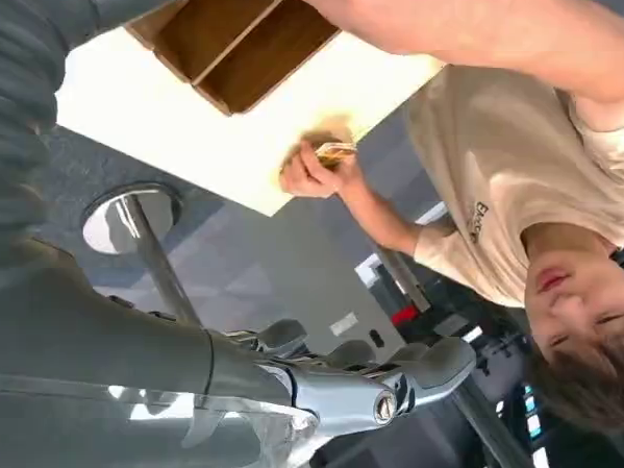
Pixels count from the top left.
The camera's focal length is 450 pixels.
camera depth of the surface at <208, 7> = 27.8 centimetres
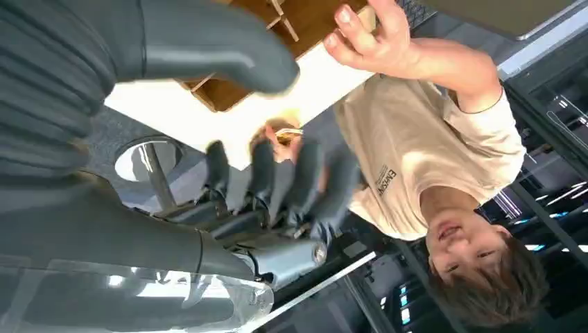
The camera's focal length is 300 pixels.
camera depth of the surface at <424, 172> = 72.4 centimetres
